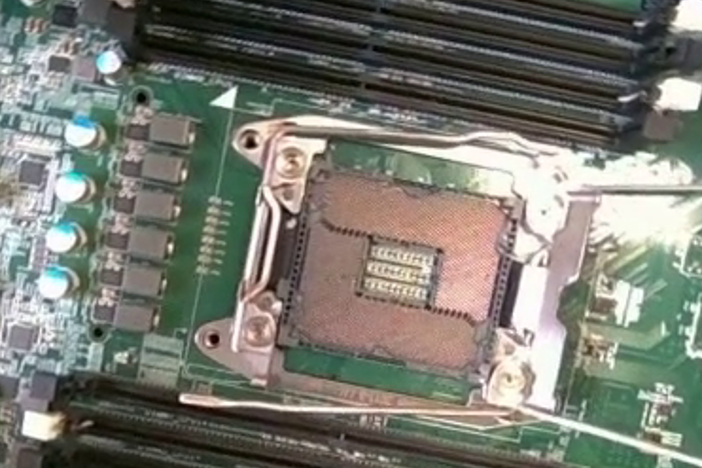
Measured across, the empty processor socket comes to 6 centimetres.
The empty processor socket appears at a camera distance of 21 centimetres.
